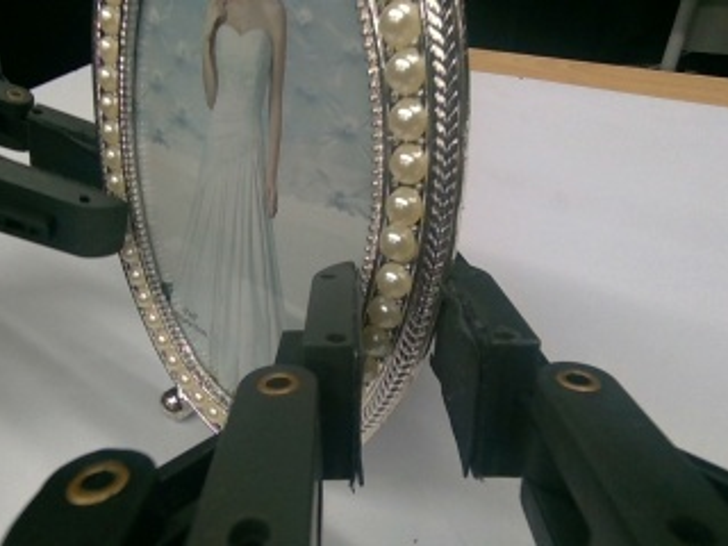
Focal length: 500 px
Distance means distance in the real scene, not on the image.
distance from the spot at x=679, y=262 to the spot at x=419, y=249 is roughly 0.18 meters
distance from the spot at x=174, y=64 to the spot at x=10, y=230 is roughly 0.07 meters
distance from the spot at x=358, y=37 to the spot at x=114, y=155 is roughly 0.10 meters
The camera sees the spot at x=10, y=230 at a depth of 0.14 meters.
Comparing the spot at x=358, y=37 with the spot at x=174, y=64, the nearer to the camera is the spot at x=358, y=37.
